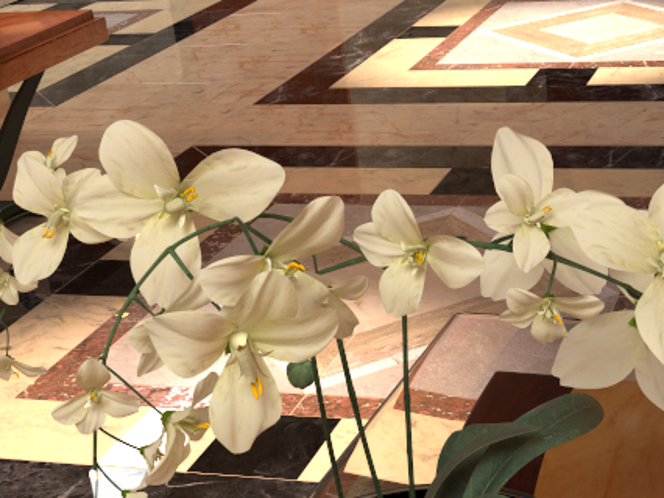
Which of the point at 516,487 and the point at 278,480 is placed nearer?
the point at 516,487

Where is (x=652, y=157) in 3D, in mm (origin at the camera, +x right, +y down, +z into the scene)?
(991, -282, 4203)

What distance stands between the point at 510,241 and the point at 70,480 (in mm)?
1956

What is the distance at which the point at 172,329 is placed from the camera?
886 millimetres

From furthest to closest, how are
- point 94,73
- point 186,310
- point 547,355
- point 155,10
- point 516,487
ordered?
point 155,10, point 94,73, point 547,355, point 516,487, point 186,310

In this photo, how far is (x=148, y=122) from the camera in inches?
209

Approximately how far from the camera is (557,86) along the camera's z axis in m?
5.10

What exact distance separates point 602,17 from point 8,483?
13.2ft

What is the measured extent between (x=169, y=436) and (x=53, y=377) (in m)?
2.40

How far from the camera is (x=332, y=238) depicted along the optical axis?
0.92m

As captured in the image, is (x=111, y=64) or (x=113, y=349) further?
(x=111, y=64)

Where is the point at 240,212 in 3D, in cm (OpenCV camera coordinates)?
(-6, -3, 101)

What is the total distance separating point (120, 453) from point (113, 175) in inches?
77.1

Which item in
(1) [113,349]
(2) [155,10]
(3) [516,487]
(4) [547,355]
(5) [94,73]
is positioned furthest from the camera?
(2) [155,10]

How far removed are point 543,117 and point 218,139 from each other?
3.79 ft

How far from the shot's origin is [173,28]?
6.91m

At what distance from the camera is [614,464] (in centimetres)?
165

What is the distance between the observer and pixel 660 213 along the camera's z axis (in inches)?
36.7

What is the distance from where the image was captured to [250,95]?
5500mm

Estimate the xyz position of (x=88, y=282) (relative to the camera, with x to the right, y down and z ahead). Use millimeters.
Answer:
(-652, 89, 3817)

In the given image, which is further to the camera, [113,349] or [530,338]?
[113,349]

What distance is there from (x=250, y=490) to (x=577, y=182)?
1.78m

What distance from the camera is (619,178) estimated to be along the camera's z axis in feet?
13.3
